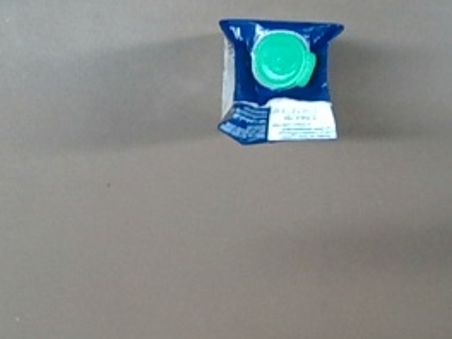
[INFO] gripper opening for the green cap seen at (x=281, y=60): 3.5 cm
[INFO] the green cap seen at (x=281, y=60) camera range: 36.9 cm
